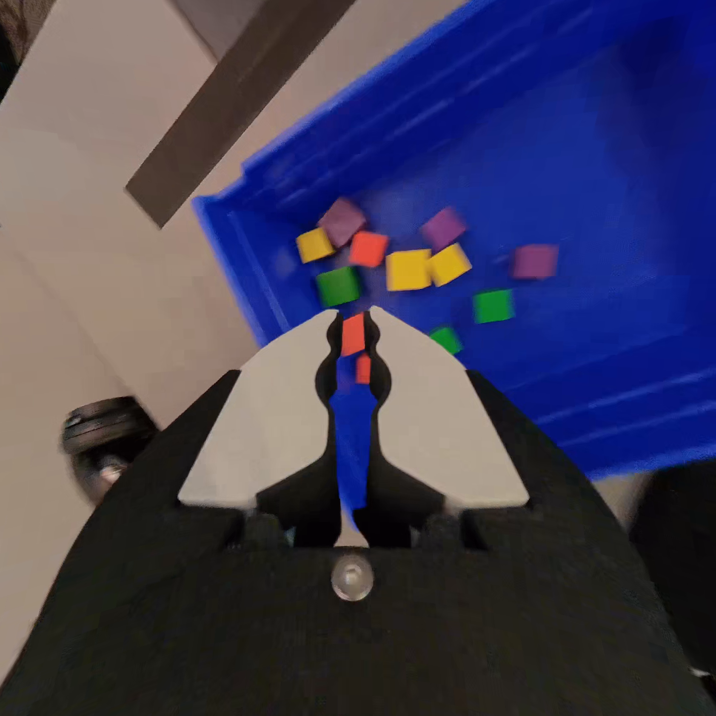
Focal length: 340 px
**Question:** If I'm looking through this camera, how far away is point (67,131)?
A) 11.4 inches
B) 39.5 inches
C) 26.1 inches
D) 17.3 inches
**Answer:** A)

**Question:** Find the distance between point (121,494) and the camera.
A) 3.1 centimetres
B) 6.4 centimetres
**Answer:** B)

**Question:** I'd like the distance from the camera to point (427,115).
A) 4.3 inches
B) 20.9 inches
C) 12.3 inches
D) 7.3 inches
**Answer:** D)

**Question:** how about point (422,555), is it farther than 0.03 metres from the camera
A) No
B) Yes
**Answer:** B)

